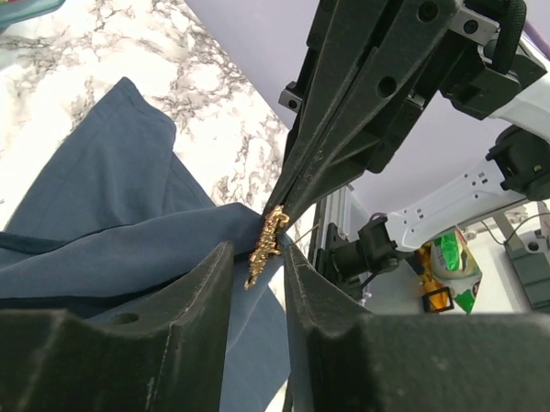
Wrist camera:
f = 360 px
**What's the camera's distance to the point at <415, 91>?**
7.5 in

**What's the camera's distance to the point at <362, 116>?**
6.3 in

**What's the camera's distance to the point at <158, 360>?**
2.4 in

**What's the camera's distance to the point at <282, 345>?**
18.8 in

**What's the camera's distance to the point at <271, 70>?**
31.1 in

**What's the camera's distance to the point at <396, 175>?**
35.6 in

